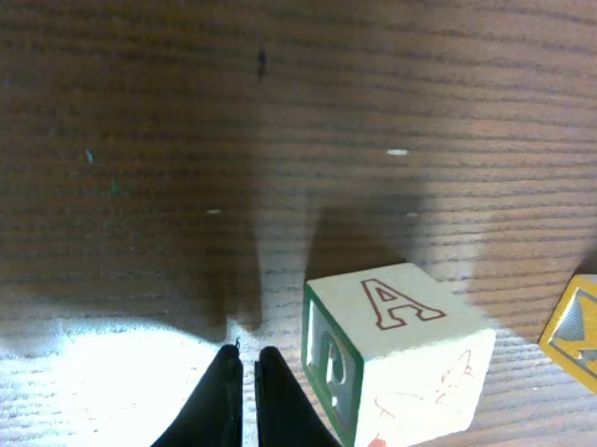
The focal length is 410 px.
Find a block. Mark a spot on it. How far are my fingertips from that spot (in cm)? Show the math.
Where the fingertips would meet: at (245, 367), depth ≈ 9.5 cm
Block: at (399, 340), depth ≈ 8.0 cm
Ahead = object depth − fingertip depth = 8.0 − 9.5 = -1.5 cm
Right of the fingertips ≈ 3.1 cm
Down from the fingertips ≈ -1.0 cm
Distance = √(ahead² + right² + down²) = √((-1.5)² + 3.1² + (-1.0)²) = 3.6 cm
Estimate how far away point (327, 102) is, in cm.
8.6
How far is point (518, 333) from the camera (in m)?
0.136
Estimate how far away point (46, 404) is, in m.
0.096
